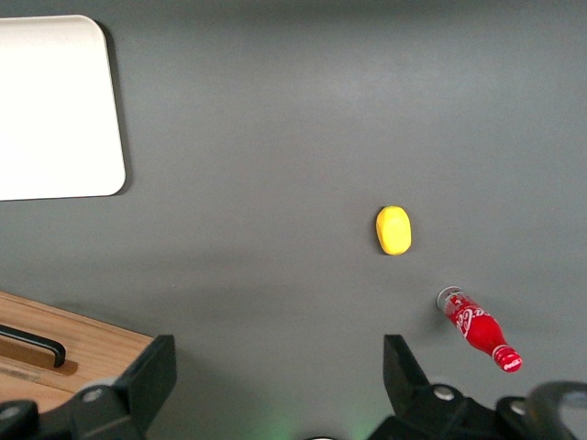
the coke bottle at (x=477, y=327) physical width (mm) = 49
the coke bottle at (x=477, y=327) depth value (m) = 0.490
